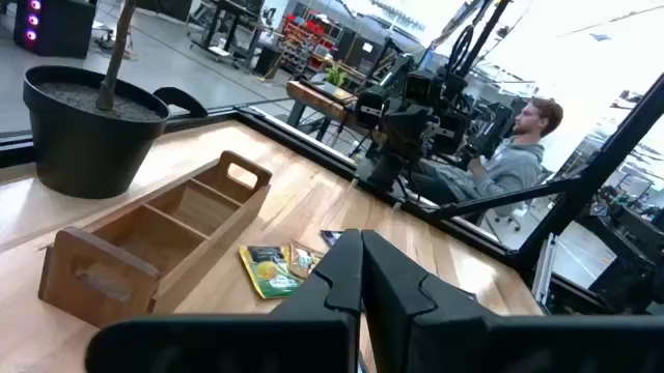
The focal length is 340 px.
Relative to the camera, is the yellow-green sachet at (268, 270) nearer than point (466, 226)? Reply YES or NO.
YES.
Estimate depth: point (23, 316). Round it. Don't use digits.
Twenty-two centimetres.
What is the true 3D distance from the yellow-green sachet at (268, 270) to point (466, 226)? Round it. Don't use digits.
Fifty-six centimetres.
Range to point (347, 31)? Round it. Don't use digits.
Three hundred ninety-eight centimetres.
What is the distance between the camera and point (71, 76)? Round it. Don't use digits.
Thirty-four centimetres.
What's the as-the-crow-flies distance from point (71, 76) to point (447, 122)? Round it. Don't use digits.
Forty-nine centimetres.
